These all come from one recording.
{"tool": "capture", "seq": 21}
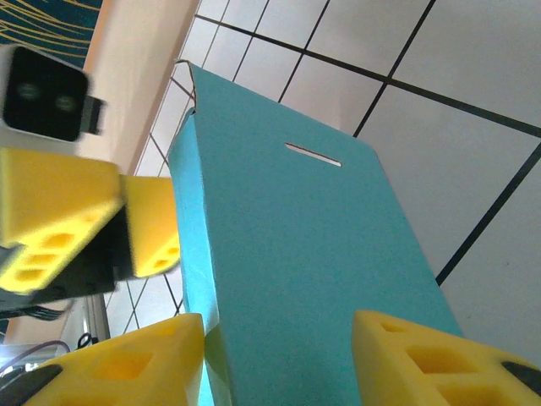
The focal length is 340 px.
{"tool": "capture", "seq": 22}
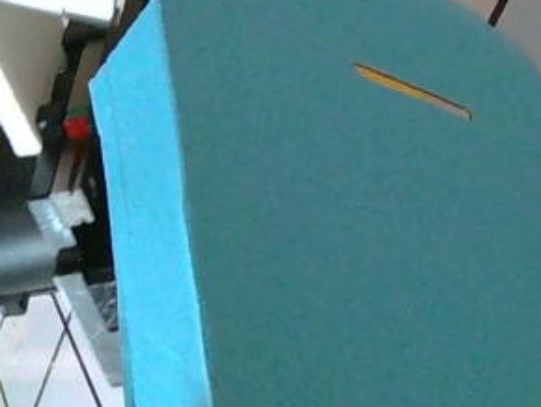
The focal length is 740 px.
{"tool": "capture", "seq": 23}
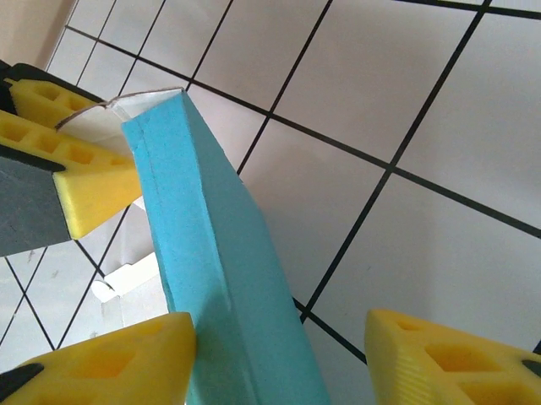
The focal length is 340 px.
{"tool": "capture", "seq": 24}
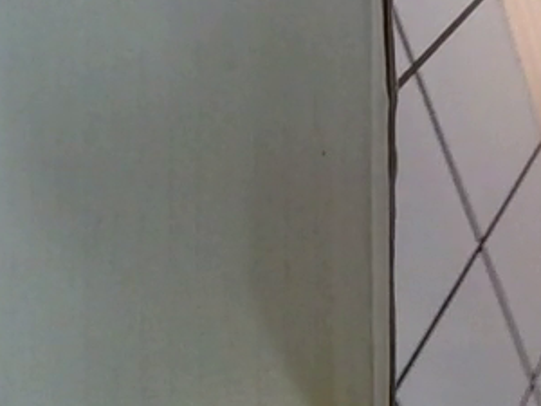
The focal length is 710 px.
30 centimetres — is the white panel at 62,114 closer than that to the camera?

Yep

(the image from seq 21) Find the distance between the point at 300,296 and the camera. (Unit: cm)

Approx. 10.7 centimetres

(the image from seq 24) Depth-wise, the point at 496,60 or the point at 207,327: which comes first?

The point at 207,327

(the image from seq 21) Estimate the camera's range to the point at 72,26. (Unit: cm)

Approx. 52.3 centimetres

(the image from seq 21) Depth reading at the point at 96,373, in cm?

Approx. 6.5 centimetres

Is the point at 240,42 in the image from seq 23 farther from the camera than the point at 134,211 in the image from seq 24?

Yep

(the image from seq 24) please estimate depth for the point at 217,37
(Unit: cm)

Approx. 22.9 centimetres

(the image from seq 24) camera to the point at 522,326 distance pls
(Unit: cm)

Approx. 38.1 centimetres

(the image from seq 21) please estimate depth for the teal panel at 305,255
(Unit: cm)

Approx. 11.9 centimetres

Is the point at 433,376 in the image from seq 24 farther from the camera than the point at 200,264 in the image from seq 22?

Yep

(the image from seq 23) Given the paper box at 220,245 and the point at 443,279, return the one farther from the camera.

The point at 443,279

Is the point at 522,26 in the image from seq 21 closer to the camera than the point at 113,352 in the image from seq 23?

Nope

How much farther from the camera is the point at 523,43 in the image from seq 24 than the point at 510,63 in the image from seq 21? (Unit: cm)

21.4 centimetres

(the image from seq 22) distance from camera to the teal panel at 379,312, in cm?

Approx. 11.9 centimetres

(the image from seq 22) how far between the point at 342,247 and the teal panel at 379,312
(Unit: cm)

Approx. 1.2 centimetres

